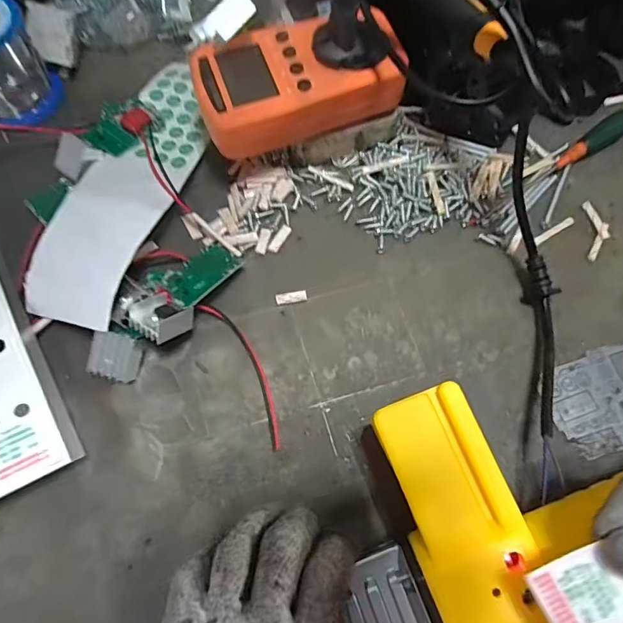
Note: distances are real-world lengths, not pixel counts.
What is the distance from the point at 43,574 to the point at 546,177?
0.399m

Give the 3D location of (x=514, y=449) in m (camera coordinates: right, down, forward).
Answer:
(0.118, 0.080, 0.268)

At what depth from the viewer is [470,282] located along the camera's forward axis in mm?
308

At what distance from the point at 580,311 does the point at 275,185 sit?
0.219 meters

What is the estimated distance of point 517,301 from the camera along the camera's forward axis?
0.994 ft

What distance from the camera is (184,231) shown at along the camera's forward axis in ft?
1.043

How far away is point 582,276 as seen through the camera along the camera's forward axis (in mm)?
312

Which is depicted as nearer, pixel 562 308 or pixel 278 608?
pixel 278 608

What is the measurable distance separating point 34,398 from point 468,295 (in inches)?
10.50

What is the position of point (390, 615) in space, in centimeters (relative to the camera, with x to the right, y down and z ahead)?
(3.6, 13.9, 21.3)

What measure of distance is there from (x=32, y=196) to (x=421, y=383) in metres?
0.281

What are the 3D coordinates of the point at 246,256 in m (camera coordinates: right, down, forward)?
(-0.043, -0.036, 0.308)

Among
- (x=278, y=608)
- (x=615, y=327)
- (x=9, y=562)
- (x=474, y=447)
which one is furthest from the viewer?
(x=615, y=327)

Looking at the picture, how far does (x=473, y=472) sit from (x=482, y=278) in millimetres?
140

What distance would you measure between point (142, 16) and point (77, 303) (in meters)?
0.237

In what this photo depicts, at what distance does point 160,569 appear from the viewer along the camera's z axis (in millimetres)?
247

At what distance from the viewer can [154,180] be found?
307mm

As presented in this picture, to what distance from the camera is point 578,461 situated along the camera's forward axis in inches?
10.53

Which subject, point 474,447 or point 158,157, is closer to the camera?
point 474,447

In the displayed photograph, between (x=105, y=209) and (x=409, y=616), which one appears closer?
(x=409, y=616)

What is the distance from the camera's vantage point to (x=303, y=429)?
0.895ft

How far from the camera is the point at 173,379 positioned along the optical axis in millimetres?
283

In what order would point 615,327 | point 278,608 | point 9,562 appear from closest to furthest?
point 278,608
point 9,562
point 615,327
